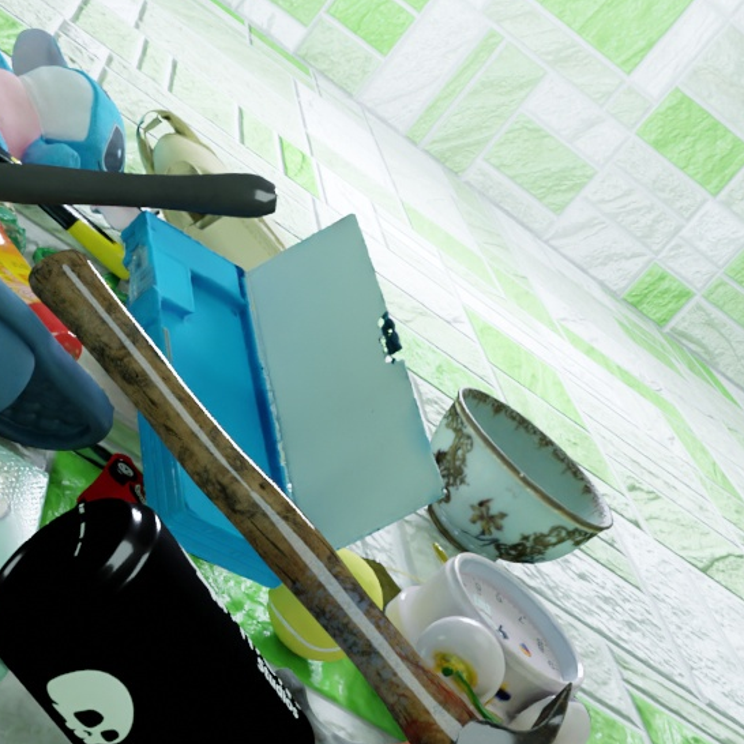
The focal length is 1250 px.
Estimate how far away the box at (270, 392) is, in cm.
70.8
